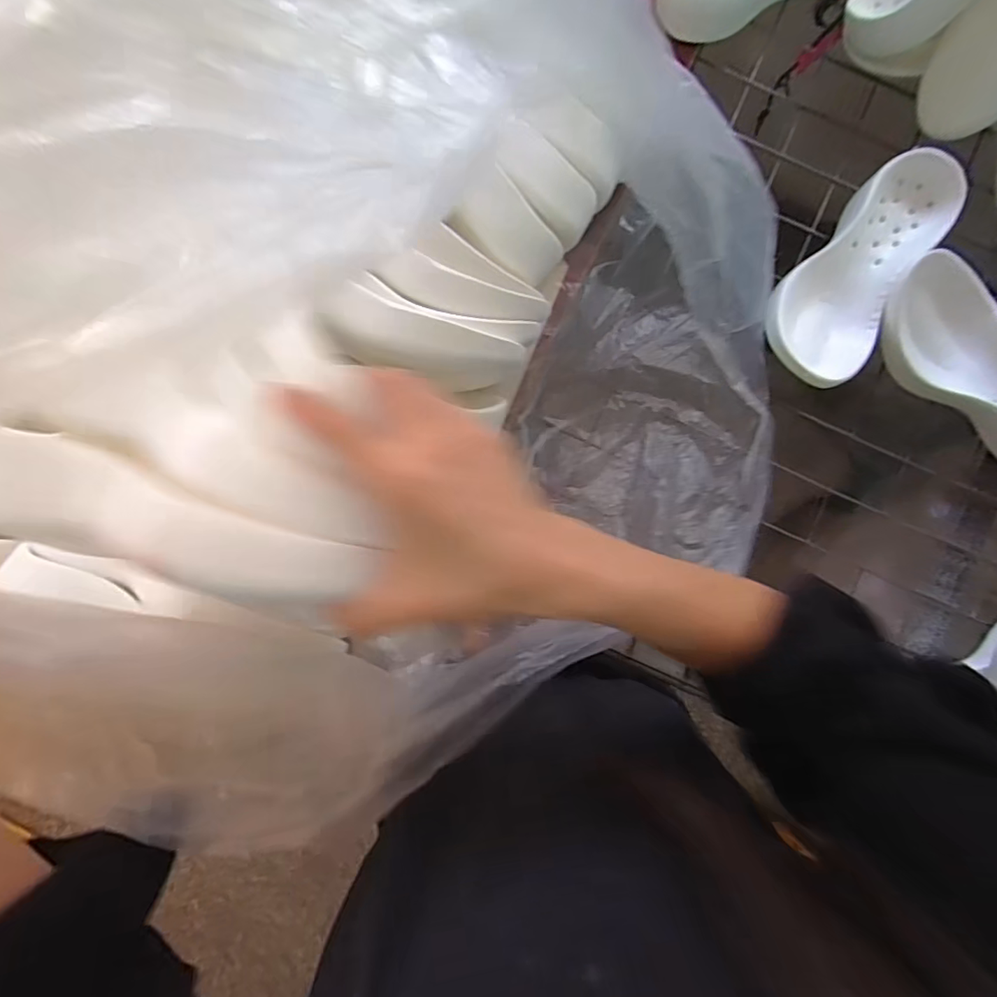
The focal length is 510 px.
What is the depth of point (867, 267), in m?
0.513
